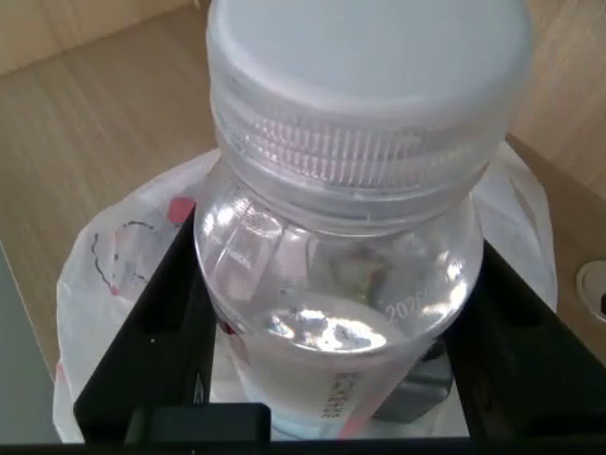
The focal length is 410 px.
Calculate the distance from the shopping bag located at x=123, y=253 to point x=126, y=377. 9.2 inches
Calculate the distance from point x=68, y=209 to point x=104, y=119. 4.7 inches
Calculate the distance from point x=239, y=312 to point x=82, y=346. 7.9 inches
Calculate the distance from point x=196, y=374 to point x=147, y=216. 9.3 inches
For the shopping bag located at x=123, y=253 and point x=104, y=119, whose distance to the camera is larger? point x=104, y=119
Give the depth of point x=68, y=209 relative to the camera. 15.1 inches
